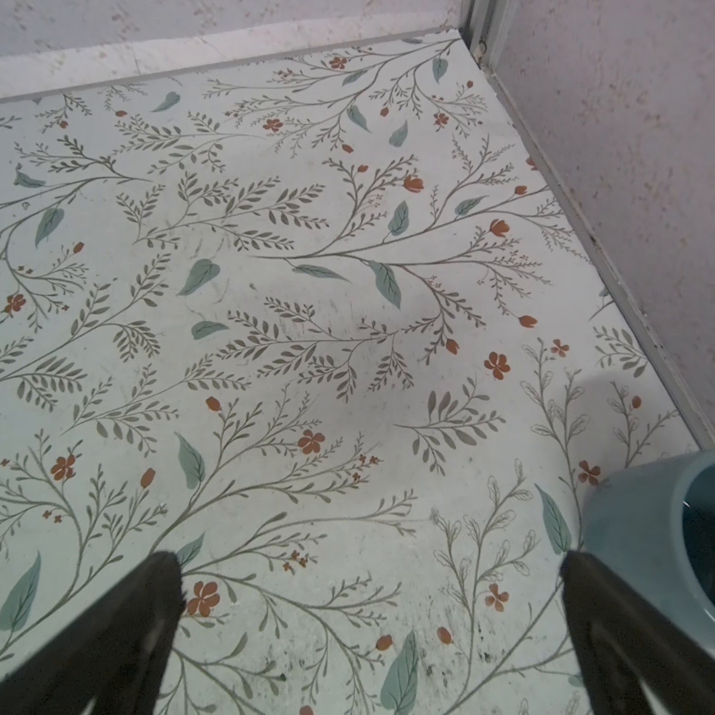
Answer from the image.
**Question:** Sideways, where's the teal cup compared to the fingertips?
**Answer:** Right by 7.2 inches

**Question:** What is the forward (approach-axis) distance from the jaw tips to the teal cup?
**Answer:** 3.7 inches

